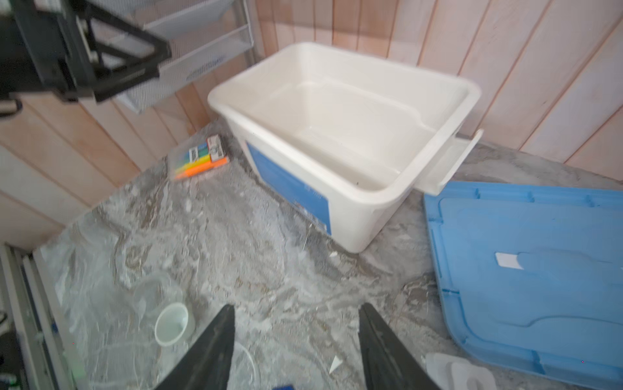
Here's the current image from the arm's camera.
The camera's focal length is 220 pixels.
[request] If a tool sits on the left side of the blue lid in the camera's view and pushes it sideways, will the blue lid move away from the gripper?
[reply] yes
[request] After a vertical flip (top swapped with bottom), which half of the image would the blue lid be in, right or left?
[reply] right
